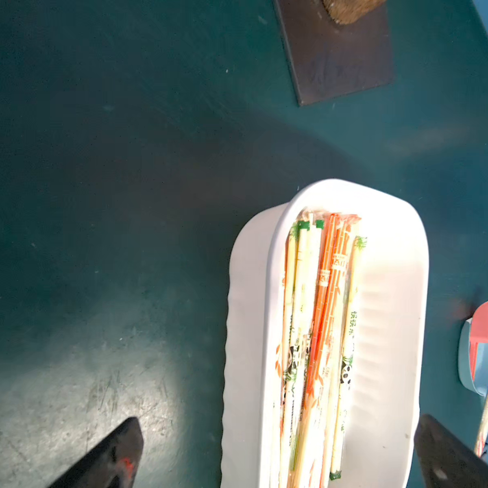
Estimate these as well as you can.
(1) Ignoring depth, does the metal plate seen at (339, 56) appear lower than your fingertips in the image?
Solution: No.
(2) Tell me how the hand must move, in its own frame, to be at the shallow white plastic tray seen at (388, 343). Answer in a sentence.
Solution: It's 9.5 cm right, 8.4 cm down and 11.8 cm forward in the gripper's frame.
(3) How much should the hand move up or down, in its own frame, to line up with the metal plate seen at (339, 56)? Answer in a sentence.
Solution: In the end effector's frame, the vertical correction needed to align with the metal plate seen at (339, 56) is 12.3 cm up.
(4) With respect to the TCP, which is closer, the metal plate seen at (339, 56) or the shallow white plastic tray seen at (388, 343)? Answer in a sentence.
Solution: The closer one is the shallow white plastic tray.
